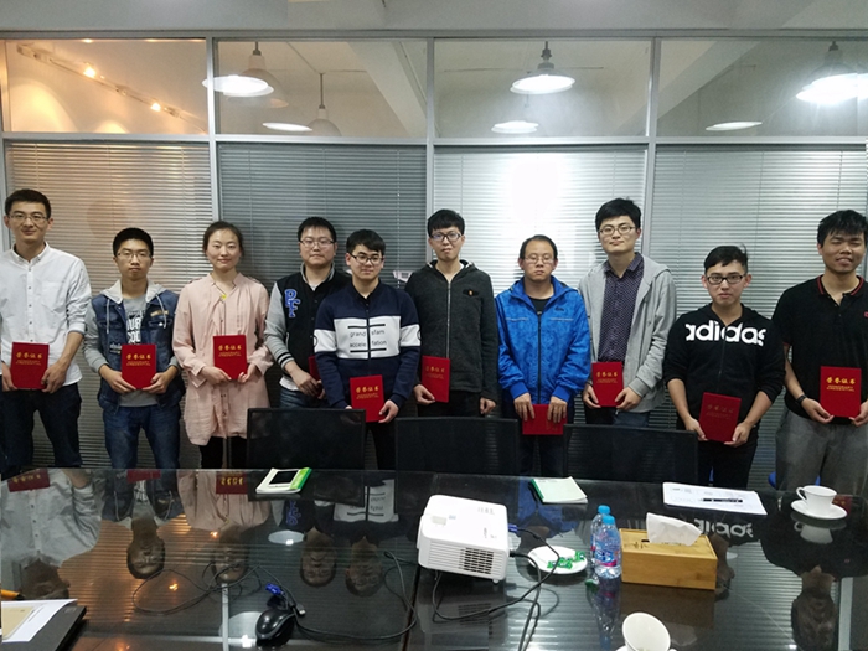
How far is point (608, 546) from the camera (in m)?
1.66
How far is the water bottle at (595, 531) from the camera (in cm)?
175.9
